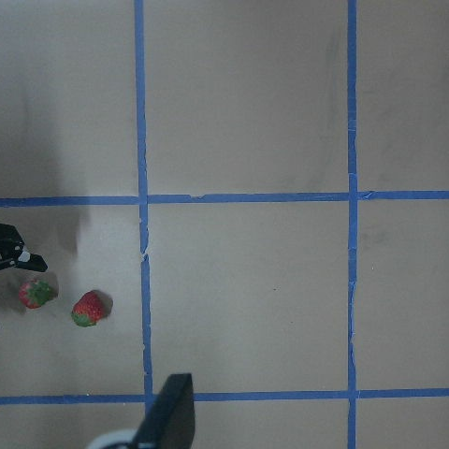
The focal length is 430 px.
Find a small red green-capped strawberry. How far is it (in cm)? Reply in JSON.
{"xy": [36, 292], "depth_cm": 48.4}
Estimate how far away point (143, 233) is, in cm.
50.6
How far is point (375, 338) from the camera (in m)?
0.52
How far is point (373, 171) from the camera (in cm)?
50.6
